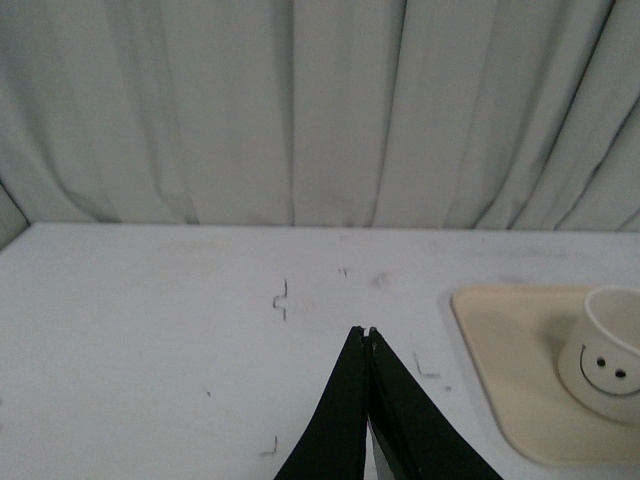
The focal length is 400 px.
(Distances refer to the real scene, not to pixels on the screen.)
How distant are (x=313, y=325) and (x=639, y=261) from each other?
0.480m

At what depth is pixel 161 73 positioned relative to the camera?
18.22 inches

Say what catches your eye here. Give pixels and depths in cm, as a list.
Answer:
- mug (606,350): 32.5 cm

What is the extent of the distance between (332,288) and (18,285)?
0.386 meters

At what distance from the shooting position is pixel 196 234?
0.587 m

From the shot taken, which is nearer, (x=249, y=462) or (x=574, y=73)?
(x=249, y=462)

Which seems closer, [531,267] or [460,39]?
[460,39]

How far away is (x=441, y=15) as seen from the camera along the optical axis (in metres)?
0.416

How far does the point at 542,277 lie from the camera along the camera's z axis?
0.523 metres

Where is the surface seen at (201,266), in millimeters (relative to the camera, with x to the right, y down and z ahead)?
(-156, 27, 525)

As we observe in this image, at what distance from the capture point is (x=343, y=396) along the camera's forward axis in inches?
2.91

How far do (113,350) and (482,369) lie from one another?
37.0cm

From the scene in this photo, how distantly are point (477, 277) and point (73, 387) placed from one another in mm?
469

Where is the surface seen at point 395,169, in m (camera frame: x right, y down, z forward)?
(0.101, -0.101, 0.530)

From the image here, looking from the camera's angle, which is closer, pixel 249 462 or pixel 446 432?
pixel 446 432

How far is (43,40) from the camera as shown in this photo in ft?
1.438

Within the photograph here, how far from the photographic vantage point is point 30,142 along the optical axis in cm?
50.9

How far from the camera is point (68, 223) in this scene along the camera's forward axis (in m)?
0.606
